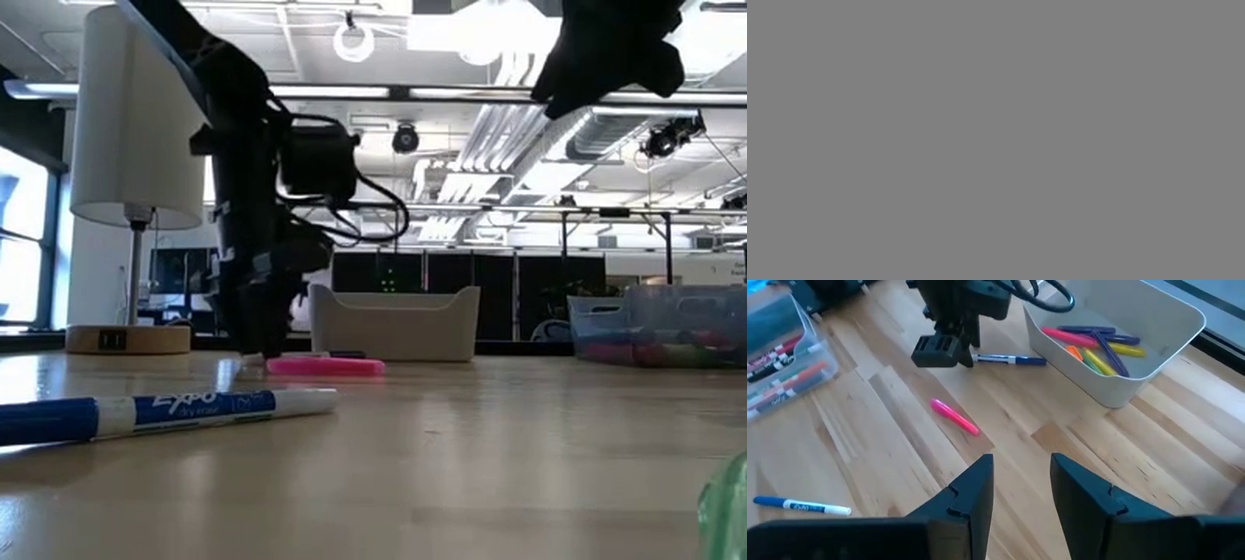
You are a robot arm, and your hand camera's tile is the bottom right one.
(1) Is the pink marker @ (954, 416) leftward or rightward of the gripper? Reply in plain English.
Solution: Pretty sure it's left.
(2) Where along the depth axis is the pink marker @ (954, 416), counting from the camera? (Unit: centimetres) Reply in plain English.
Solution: 35.5 cm from the camera.
